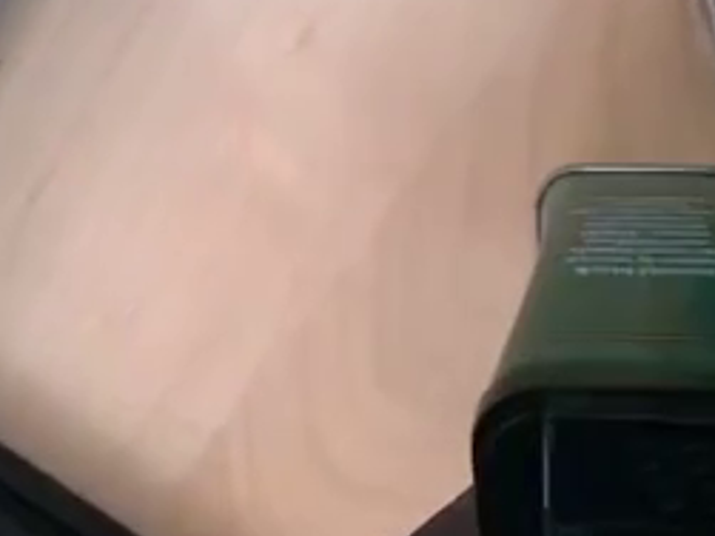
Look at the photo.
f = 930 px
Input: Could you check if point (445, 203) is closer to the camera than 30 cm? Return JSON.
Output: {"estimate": true}
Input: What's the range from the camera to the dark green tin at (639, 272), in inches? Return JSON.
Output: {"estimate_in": 3.7}
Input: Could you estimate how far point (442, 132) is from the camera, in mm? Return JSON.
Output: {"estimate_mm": 146}
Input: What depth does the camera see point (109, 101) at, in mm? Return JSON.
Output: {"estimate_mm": 160}
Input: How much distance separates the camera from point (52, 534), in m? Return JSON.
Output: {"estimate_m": 0.179}
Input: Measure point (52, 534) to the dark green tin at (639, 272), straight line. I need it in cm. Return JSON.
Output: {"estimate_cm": 12.9}
